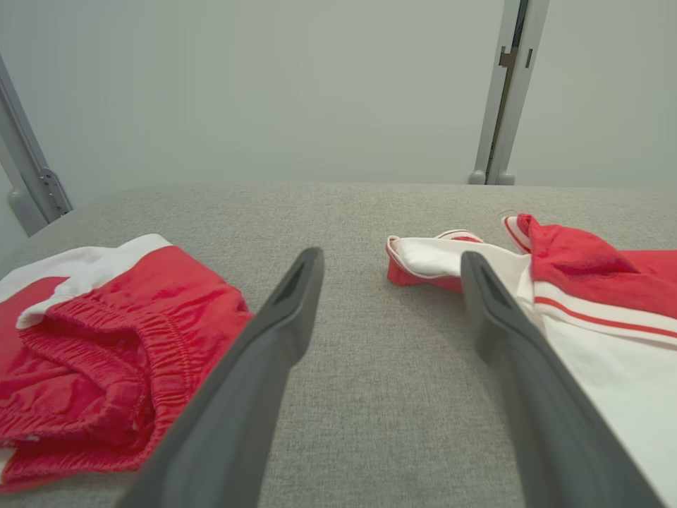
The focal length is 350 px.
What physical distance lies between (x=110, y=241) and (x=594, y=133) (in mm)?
896

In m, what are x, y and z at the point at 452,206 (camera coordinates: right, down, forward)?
(0.124, -0.052, 0.359)

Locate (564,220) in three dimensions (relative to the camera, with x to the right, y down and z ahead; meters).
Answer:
(0.230, -0.034, 0.322)

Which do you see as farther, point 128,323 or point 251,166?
point 251,166

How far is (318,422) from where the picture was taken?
18.0cm

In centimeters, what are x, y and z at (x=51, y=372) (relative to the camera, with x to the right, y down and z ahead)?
(-14.1, 5.8, 18.2)

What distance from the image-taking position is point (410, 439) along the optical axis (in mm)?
170

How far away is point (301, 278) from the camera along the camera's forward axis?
0.091 metres

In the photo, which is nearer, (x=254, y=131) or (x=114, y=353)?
(x=114, y=353)

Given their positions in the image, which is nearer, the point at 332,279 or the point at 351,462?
the point at 351,462

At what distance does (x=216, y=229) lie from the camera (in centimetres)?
33.5

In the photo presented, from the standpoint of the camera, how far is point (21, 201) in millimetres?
704

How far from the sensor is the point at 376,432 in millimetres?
174

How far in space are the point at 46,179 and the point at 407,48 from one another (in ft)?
2.767

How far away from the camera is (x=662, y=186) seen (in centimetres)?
73.6

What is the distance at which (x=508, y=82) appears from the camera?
66.1 centimetres

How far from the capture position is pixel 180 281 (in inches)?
9.44

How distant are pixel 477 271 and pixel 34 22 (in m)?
0.930

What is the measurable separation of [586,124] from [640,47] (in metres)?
0.170

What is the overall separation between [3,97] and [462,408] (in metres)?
1.001

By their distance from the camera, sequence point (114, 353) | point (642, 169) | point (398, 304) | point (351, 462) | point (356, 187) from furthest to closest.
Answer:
1. point (642, 169)
2. point (356, 187)
3. point (398, 304)
4. point (114, 353)
5. point (351, 462)

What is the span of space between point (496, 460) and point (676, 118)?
0.928 m

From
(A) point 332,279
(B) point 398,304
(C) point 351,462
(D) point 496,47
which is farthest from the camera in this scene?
(D) point 496,47
